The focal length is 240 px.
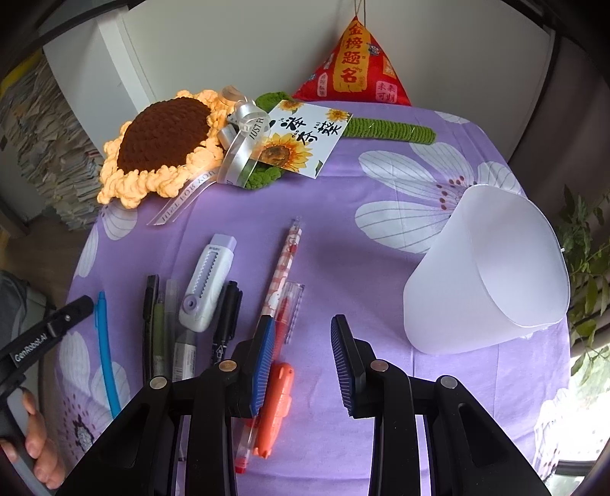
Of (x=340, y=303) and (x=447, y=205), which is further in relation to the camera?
(x=447, y=205)

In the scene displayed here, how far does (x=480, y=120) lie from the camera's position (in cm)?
41.9

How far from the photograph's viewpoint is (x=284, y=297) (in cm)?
16.1

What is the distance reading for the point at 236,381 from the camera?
0.236 feet

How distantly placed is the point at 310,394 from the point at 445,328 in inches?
3.60

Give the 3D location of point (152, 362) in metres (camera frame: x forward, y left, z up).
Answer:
(0.141, 0.116, -0.078)

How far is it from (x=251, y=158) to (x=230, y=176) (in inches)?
0.97

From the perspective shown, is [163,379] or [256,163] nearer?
[163,379]

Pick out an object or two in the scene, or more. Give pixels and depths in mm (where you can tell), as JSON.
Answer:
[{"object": "red triangular pouch", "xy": [353, 70], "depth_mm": 286}, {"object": "red pen", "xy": [288, 309], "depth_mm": 159}, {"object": "checked pen", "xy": [284, 263], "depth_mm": 169}, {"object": "white translucent cup", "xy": [484, 274]}, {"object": "white-lilac correction tape", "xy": [206, 280], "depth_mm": 163}, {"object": "orange correction tape", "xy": [276, 410], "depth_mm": 121}]

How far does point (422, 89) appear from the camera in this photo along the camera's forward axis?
0.394 meters

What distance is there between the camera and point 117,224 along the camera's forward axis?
8.78 inches

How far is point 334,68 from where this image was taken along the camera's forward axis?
30.0cm

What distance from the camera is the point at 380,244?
179 millimetres

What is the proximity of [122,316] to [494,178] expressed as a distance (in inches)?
17.00

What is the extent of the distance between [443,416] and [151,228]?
270 millimetres

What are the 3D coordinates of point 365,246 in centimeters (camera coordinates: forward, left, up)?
(17.9, -4.9, 1.1)

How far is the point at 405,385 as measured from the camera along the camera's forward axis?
0.063 meters

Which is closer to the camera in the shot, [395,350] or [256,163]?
[395,350]
